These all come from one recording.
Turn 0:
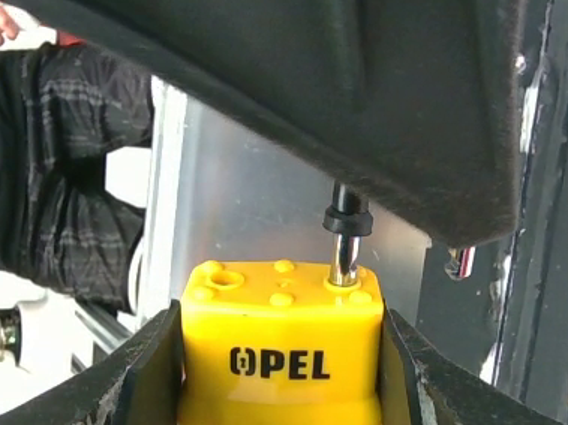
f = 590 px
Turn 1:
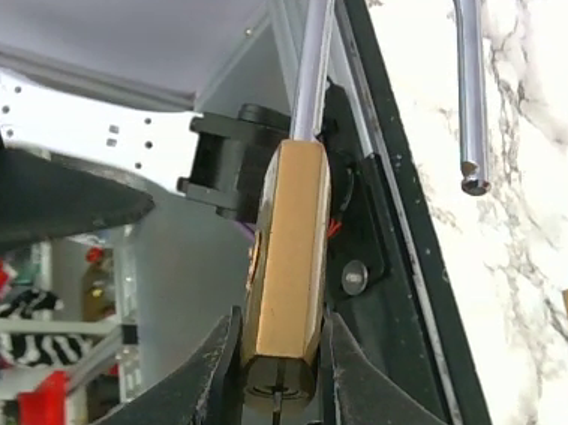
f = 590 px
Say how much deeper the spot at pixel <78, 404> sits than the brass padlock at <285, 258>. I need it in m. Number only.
0.909
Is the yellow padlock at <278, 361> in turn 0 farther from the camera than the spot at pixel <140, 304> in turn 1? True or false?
false
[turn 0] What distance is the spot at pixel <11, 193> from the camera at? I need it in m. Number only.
0.893
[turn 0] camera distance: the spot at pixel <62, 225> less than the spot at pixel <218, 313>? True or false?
false
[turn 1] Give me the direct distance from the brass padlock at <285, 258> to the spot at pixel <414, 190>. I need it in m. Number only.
0.385
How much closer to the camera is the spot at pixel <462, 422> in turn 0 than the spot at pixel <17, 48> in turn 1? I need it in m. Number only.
0.644
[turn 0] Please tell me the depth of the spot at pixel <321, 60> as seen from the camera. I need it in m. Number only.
0.078
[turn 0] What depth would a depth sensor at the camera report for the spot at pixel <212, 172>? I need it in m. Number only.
0.622
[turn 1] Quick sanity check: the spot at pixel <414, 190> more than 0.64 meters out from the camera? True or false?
false
